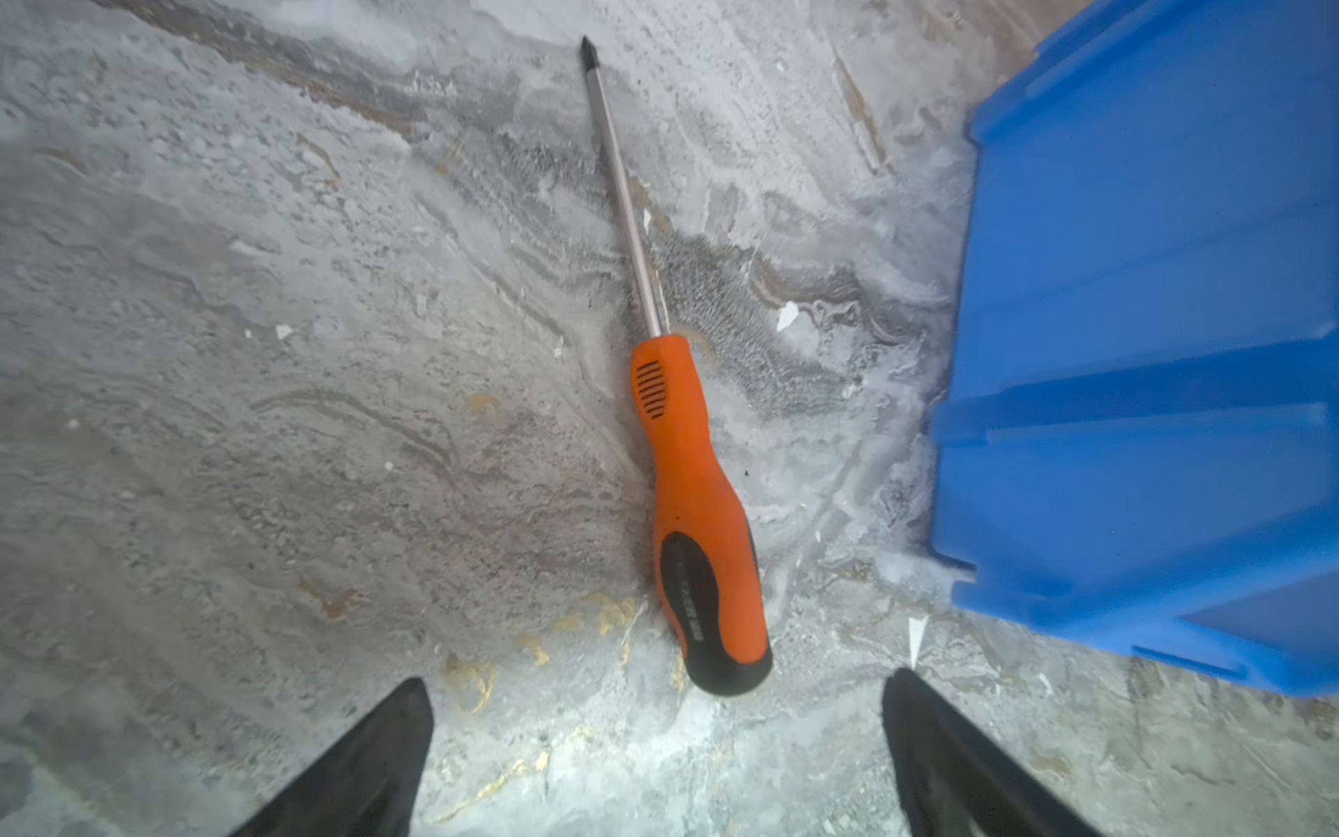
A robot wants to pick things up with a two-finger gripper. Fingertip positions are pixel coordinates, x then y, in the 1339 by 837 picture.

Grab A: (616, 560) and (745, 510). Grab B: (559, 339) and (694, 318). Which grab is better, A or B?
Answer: A

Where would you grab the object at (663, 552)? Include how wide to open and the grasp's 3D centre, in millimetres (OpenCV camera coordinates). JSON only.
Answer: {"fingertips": [[607, 526], [746, 489]], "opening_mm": 49, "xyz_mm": [7, 25, 151]}

